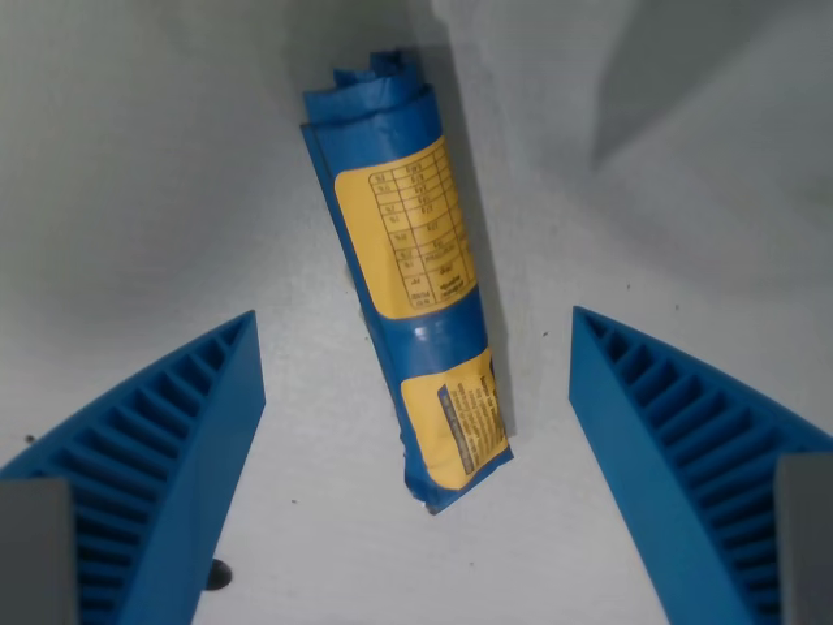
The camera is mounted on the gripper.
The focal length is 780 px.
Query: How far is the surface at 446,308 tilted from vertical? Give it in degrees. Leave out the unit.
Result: 73
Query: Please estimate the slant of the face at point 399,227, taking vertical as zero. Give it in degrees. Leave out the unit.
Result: 76
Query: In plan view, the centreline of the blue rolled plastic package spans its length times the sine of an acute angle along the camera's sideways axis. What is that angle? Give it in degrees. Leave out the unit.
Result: 12
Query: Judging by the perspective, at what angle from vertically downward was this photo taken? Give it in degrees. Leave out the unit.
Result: 26
